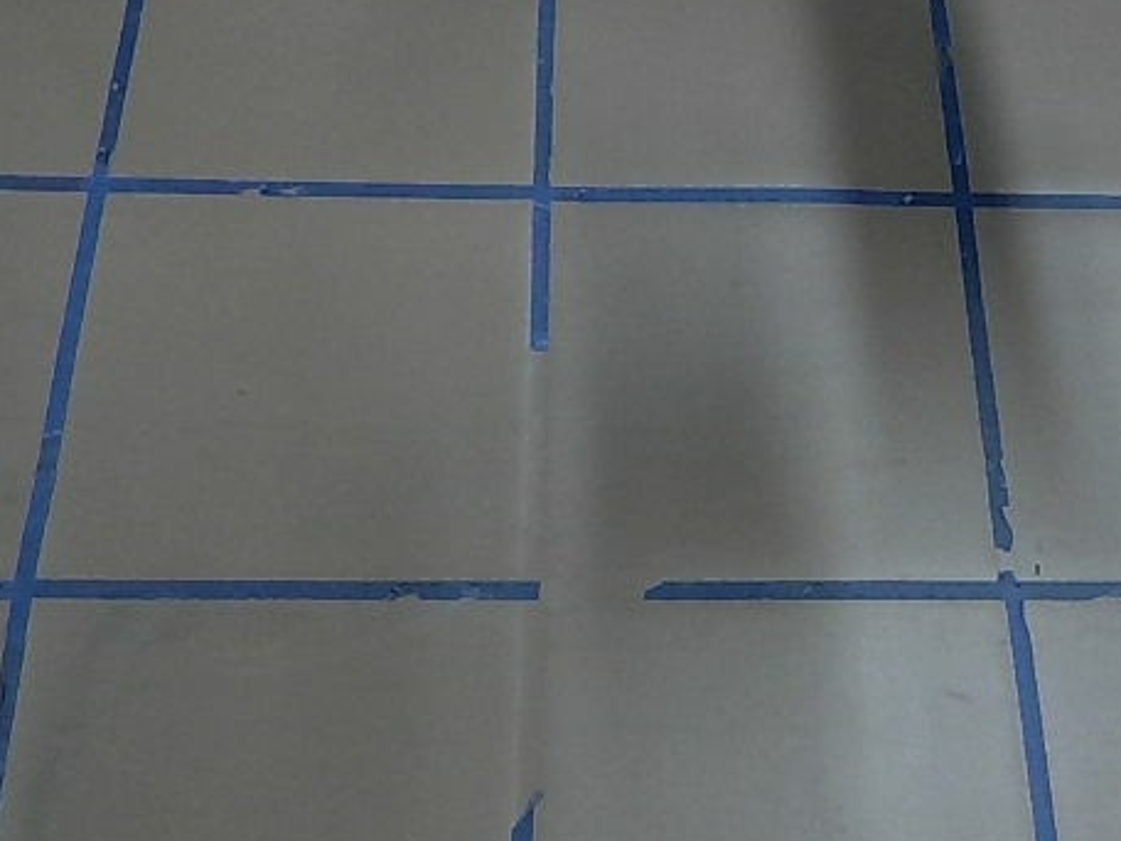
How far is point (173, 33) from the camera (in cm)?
101.8
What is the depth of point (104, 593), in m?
0.837
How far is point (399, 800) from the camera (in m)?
0.799
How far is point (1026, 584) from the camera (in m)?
0.866
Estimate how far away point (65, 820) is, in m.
0.790
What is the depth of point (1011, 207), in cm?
98.4
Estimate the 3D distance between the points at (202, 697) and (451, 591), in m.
0.128
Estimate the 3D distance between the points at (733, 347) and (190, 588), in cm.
30.8
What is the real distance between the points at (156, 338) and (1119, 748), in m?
0.537
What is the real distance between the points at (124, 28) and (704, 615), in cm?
49.8
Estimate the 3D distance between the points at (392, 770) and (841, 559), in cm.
24.5
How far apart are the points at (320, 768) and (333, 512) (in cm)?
13.1
